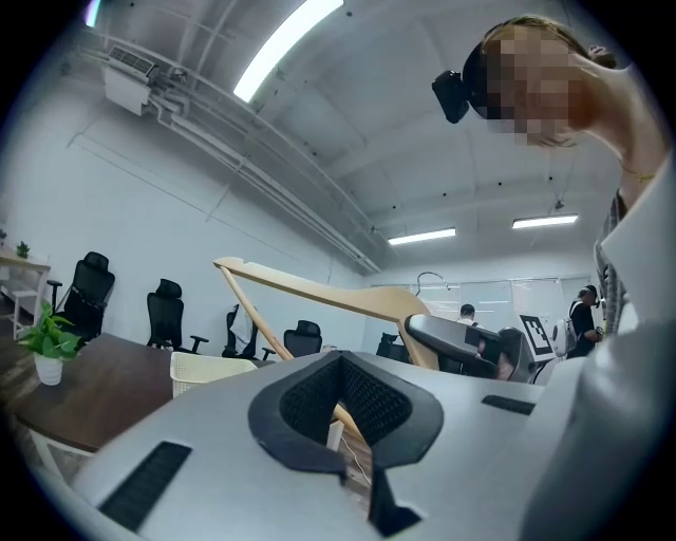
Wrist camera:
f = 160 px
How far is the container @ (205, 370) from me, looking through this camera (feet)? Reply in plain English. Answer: By my estimate, the container @ (205, 370) is 1.7 ft from the camera.
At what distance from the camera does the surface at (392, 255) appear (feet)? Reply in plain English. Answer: Looking through the camera, the surface at (392, 255) is about 13.7 ft away.
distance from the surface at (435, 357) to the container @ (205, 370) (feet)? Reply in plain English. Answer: distance from the surface at (435, 357) to the container @ (205, 370) is roughly 2.8 ft
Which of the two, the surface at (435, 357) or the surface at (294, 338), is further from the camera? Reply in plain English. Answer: Of the surface at (435, 357) and the surface at (294, 338), the one with the larger depth is the surface at (294, 338).
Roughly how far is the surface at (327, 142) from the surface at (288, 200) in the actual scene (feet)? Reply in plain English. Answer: Straight-line distance, the surface at (327, 142) to the surface at (288, 200): 3.9 ft.
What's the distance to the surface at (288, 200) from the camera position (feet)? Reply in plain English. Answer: The estimated depth of the surface at (288, 200) from the camera is 7.3 ft.
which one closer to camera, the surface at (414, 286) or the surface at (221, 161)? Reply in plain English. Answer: Out of the surface at (414, 286) and the surface at (221, 161), closest to the camera is the surface at (221, 161).
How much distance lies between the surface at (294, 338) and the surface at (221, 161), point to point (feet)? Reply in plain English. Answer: The actual distance between the surface at (294, 338) and the surface at (221, 161) is close to 7.9 ft.
